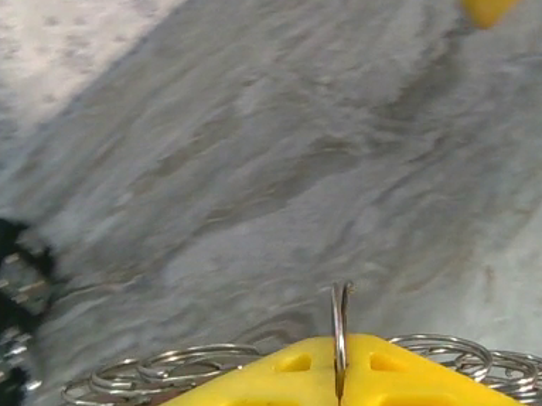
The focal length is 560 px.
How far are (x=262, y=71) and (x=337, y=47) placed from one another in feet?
0.254

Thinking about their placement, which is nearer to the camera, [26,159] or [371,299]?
[371,299]

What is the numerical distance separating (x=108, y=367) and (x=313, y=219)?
6.34 inches

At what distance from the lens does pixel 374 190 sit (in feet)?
1.246

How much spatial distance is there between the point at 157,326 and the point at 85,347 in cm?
5.4

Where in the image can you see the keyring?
(338, 309)

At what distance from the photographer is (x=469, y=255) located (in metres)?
0.317

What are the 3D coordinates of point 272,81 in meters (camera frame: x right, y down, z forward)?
(0.002, -0.115, 0.522)

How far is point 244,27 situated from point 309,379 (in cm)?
59.0

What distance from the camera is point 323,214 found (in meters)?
0.384

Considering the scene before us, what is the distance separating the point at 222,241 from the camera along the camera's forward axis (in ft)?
1.333

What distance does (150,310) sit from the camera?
39.0 cm

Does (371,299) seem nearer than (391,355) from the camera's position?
No

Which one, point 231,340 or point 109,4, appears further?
point 109,4

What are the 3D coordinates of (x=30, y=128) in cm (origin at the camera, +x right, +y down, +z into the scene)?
(-26.7, -8.5, 64.3)

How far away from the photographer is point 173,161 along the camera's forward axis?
1.633ft

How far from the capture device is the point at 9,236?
40.3 cm

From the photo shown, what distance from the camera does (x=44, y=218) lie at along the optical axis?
515 mm
